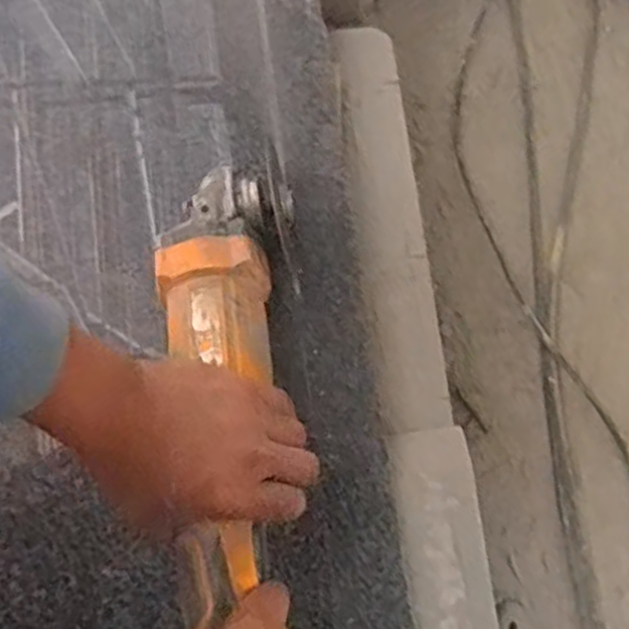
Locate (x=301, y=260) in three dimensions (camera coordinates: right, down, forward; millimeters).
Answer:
(-10, -41, 568)

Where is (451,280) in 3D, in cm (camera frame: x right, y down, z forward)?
(13.9, -3.5, 74.9)

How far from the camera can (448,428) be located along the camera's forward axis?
0.567 metres

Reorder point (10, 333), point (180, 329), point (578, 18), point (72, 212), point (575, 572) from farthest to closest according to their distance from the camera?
point (578, 18) > point (575, 572) > point (72, 212) > point (180, 329) > point (10, 333)

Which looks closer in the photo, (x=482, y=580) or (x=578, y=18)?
(x=482, y=580)

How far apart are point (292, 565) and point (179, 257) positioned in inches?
8.94

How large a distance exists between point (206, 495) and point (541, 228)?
49.8cm

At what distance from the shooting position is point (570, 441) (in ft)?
2.321

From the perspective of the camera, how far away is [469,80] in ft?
2.630

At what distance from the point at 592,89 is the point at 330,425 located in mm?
502

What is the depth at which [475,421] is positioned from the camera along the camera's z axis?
0.718 m

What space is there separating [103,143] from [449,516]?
1.296ft

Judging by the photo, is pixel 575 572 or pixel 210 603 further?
pixel 575 572

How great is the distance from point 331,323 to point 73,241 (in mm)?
210

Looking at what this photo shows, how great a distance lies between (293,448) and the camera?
43.3 centimetres

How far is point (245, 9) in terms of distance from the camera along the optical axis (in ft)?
2.029

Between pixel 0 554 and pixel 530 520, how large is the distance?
0.458m

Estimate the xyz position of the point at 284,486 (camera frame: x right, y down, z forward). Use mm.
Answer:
(-17, 98, 424)

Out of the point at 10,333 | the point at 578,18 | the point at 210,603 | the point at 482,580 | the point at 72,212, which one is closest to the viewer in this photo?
the point at 10,333

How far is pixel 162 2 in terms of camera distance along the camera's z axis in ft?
2.057

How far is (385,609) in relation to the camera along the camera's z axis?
51.2 cm

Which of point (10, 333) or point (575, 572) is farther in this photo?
point (575, 572)

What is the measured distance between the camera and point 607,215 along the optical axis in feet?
2.474
